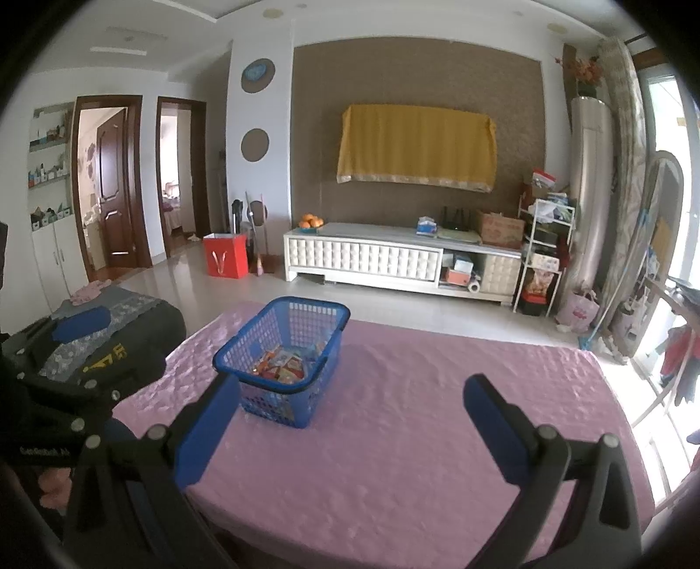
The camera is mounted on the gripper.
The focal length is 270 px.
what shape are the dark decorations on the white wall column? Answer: they're round, like discs.
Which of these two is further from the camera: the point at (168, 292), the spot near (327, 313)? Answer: the point at (168, 292)
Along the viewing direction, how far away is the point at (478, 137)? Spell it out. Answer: sixty inches
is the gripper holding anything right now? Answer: no, the space between its jaws is empty.
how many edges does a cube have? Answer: a cube has 12 edges.
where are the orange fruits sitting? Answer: on the left end of the long white cabinet
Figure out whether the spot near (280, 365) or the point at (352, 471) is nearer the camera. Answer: the point at (352, 471)
